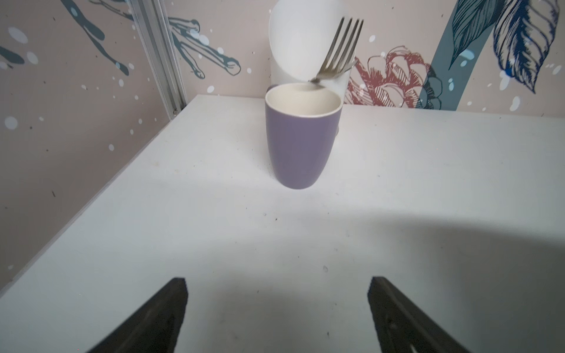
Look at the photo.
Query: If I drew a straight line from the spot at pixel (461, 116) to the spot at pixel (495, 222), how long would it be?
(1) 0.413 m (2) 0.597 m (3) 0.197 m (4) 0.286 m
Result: (4) 0.286 m
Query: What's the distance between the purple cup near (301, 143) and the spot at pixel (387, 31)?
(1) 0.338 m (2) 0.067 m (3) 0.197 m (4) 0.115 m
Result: (1) 0.338 m
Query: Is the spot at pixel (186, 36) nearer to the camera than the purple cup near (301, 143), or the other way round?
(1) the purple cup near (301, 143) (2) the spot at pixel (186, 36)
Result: (1) the purple cup near (301, 143)
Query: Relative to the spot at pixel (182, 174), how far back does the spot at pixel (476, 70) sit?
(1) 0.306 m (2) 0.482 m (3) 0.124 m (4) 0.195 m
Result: (3) 0.124 m
